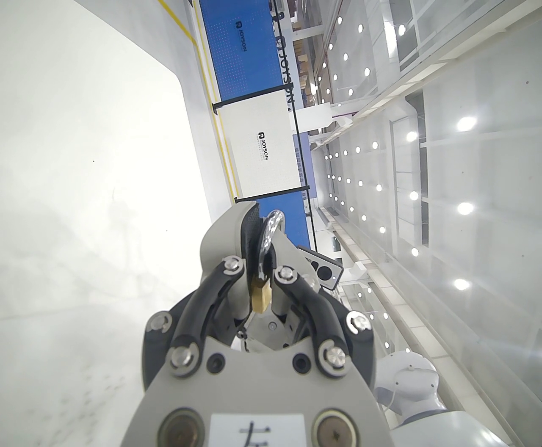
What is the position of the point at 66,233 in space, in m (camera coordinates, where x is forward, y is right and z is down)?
(0.232, -0.238, 0.011)

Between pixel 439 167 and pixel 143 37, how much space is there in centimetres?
768.5

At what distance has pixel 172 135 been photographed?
0.496m

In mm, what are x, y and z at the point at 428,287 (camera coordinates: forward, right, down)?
(6907, 5855, 2236)

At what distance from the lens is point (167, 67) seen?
1.959m

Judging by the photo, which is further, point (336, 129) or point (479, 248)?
point (336, 129)

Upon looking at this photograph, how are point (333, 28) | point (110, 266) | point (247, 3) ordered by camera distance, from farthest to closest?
point (333, 28) > point (247, 3) > point (110, 266)

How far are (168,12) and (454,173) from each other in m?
7.393

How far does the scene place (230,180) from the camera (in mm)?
3415

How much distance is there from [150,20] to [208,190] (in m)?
1.723

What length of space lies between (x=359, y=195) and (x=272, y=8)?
8.795 metres

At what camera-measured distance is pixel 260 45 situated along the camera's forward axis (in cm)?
283.6

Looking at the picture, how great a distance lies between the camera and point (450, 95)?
16.924 ft

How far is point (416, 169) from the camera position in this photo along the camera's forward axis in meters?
6.771

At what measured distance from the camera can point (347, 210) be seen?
11219mm

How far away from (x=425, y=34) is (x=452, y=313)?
8.692 m

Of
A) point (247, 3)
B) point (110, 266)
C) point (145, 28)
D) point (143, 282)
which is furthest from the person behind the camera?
point (247, 3)

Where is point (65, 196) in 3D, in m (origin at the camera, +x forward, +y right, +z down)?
(0.234, -0.243, -0.034)

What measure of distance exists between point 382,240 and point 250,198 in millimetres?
8036

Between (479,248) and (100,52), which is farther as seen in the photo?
(479,248)

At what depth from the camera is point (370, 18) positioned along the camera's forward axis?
673.1 centimetres

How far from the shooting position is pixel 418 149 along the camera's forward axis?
259.87 inches

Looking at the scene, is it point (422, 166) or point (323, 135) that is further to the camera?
point (323, 135)
